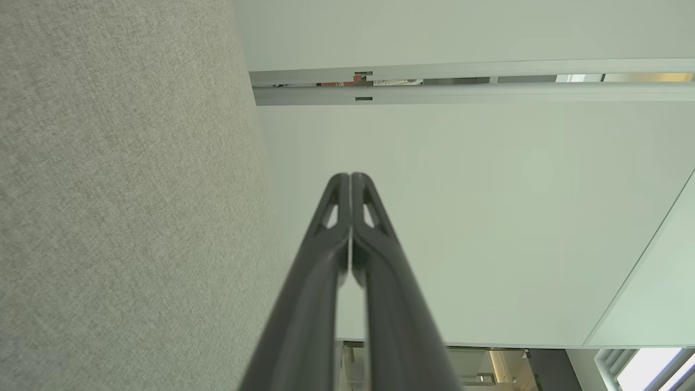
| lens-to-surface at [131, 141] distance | 0.192 m |
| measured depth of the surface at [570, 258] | 0.924 m |
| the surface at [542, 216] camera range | 0.843 m |
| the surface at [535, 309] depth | 1.067 m |
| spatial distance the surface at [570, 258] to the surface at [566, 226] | 0.118 m |
